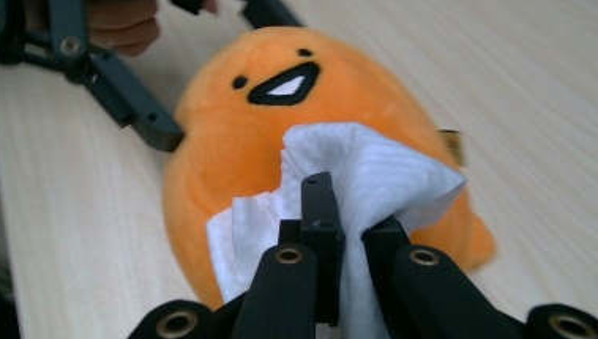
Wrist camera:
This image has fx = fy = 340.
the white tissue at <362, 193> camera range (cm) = 9
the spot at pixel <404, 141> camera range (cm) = 11
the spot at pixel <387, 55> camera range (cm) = 29
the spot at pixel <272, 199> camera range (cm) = 11
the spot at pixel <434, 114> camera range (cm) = 25
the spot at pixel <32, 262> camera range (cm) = 18
